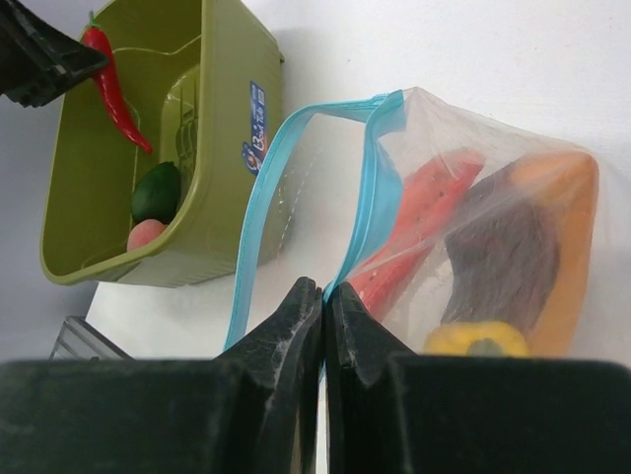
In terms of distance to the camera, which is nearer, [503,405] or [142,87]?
[503,405]

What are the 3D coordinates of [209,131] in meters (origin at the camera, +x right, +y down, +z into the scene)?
(-0.097, -0.097, 0.394)

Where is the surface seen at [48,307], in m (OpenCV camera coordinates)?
(-0.449, 0.119, 0.728)

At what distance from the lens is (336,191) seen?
0.487m

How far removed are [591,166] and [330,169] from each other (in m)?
0.265

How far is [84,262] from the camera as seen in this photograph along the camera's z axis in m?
0.573

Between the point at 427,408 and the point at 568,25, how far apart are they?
18.39 inches

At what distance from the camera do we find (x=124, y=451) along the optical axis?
3.0cm

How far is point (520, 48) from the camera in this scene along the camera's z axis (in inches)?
15.90

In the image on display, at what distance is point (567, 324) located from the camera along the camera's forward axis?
1.047 feet

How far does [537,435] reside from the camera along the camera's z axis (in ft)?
0.098

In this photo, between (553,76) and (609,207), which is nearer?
(609,207)

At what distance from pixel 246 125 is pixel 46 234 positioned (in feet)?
1.011

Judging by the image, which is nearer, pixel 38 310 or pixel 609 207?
pixel 609 207

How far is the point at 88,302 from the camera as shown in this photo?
0.742m

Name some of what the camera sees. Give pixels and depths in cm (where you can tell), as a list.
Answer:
- olive-green bin (223, 148): 41.3 cm
- light-blue zipper (373, 189)
- yellow pepper (473, 339)
- dark green fruit (155, 191): 57.7 cm

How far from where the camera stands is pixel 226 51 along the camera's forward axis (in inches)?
17.74

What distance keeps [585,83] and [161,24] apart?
54.2cm
